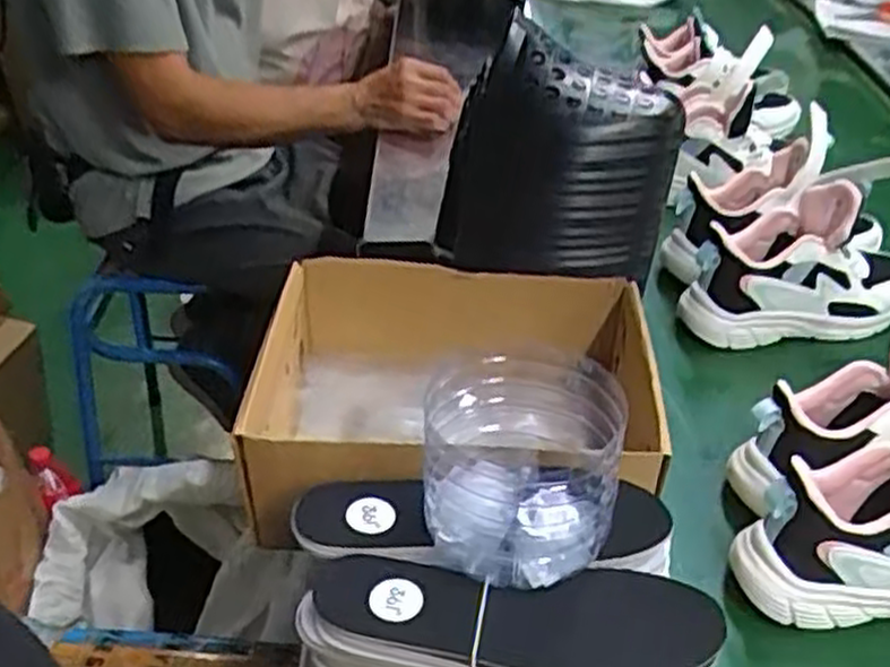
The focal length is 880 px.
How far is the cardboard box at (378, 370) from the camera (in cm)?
62.5
